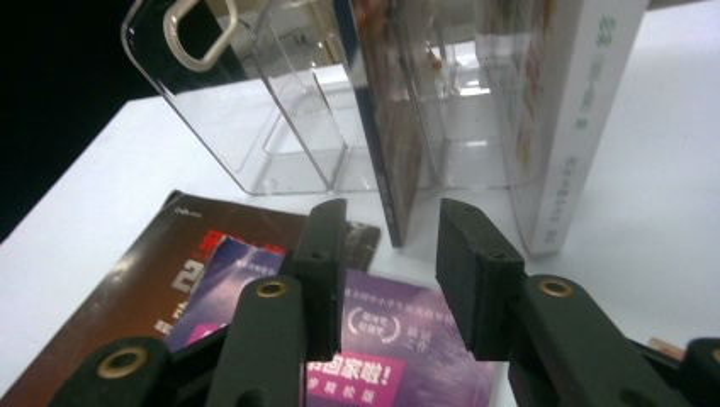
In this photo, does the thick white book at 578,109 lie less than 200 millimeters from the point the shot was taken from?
yes

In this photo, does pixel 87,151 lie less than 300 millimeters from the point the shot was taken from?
no

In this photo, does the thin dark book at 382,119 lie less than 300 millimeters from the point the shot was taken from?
yes

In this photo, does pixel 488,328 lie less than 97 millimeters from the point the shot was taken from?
yes

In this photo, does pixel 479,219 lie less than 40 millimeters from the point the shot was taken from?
no

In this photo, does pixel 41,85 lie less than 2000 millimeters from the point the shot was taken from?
yes

